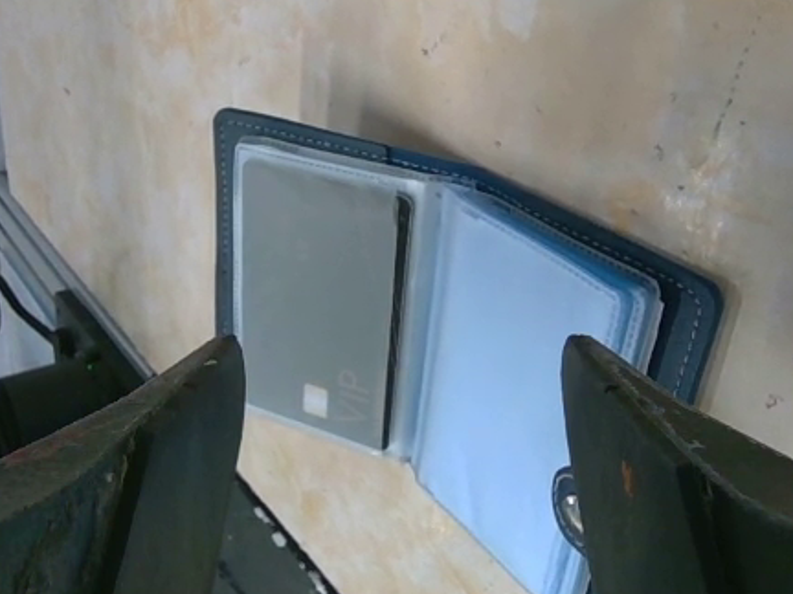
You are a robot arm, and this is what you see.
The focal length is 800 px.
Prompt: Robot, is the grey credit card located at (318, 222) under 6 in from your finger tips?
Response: Yes

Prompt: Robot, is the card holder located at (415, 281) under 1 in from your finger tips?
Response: No

